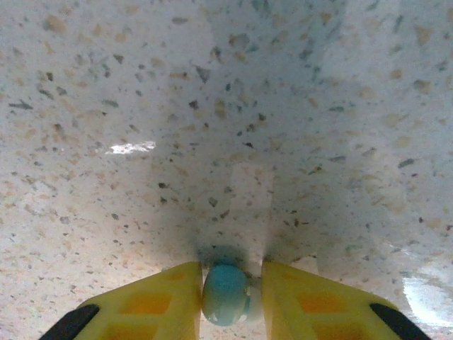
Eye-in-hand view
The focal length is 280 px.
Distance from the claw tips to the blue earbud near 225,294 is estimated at 11 millimeters.
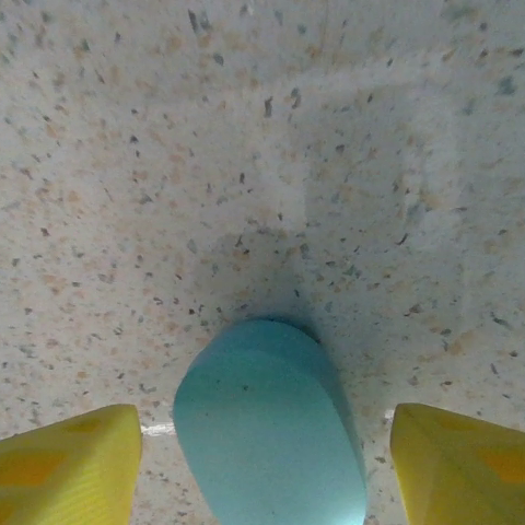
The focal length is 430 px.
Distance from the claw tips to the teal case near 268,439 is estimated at 3 millimeters.
